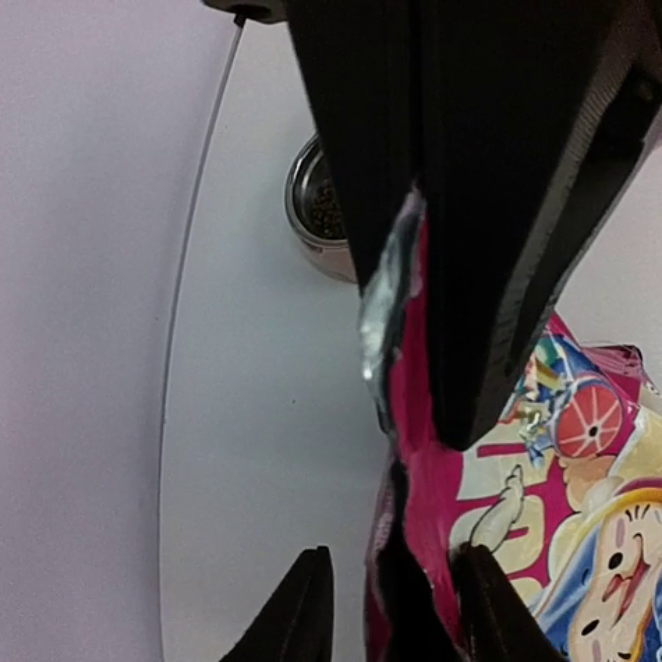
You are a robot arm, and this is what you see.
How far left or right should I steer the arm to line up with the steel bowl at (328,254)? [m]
Roughly 0.057 m left for the steel bowl at (328,254).
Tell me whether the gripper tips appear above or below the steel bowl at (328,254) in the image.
The gripper tips appear below the steel bowl at (328,254) in the image.
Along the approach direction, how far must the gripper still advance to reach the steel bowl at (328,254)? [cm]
About 32.3 cm.
